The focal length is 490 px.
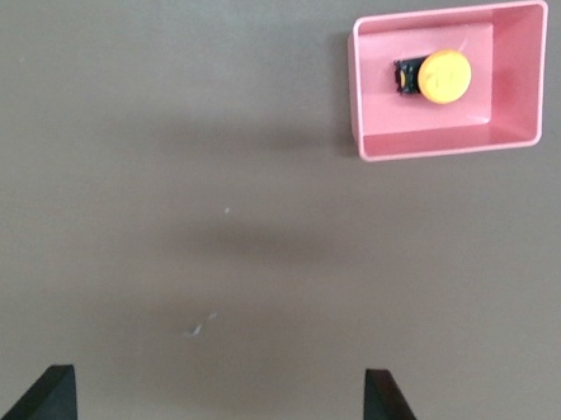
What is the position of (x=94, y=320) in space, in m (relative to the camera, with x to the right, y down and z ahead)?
(-0.193, 0.114, 0.500)

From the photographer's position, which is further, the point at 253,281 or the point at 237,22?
the point at 253,281

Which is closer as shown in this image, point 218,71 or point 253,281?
point 218,71

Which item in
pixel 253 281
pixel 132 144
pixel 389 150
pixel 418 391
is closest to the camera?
pixel 389 150

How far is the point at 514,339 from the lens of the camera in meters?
0.530

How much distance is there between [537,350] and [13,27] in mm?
608

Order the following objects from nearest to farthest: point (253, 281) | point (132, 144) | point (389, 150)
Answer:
1. point (389, 150)
2. point (132, 144)
3. point (253, 281)

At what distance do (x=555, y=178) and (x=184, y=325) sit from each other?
39.4cm

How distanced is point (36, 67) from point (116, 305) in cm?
24.1

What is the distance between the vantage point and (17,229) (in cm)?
46.9

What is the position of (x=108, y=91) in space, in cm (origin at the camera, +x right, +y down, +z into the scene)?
(-15.6, -10.7, 43.6)

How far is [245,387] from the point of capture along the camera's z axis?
531 millimetres

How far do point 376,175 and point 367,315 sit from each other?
0.147m

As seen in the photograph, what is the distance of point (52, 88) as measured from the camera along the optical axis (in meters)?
0.433

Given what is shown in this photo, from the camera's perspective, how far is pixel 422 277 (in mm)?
504

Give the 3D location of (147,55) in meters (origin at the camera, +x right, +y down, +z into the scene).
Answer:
(-0.118, -0.138, 0.429)

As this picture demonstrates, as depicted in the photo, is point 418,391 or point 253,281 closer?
point 253,281

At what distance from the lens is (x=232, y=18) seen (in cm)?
42.5

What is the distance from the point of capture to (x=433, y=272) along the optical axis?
503mm

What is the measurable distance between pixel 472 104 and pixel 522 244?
15.2 cm

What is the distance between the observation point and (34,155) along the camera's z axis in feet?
1.473

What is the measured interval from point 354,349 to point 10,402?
37.9 cm

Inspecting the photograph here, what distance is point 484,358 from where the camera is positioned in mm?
534
